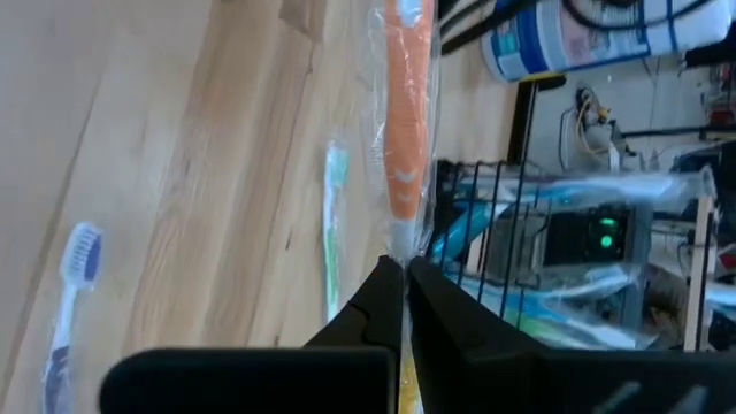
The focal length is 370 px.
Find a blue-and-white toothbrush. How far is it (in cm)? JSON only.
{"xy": [81, 259], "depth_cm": 19.2}
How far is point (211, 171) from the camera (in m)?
0.24
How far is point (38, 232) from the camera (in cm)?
18.6
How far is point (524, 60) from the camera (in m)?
0.42
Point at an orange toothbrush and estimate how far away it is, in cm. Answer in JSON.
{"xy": [409, 127], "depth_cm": 10.4}
